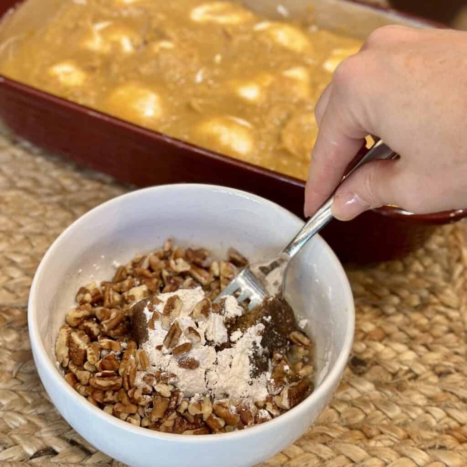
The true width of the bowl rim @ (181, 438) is 13.9 cm.
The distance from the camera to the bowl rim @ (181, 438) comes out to 38.3 cm.
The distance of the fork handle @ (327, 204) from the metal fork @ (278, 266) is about 4.5 cm.
